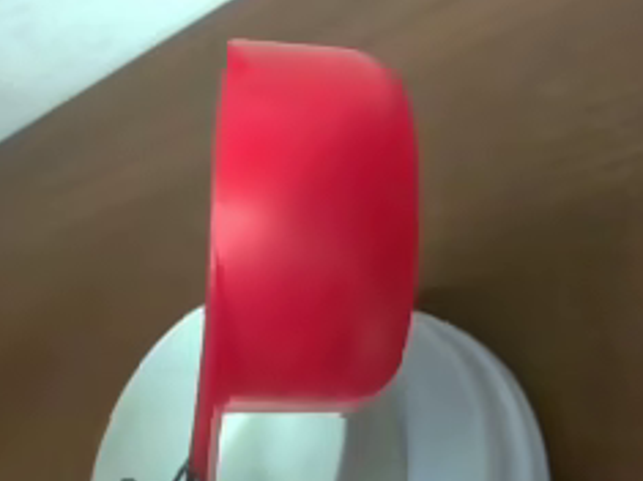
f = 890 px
| farther of the red scoop at column 310, row 225 and the spot at column 176, row 159 | The spot at column 176, row 159. |
| measured depth of the spot at column 368, row 419 | 28.1 centimeters. |
| depth at the spot at column 493, row 1 | 43.9 centimeters. |
| the spot at column 636, row 170 distance from lens | 34.2 centimeters. |
| the spot at column 86, row 45 z-depth | 69.5 centimeters. |
| Distance (the spot at column 493, row 1, the red scoop at column 310, row 225) | 36.2 centimeters. |
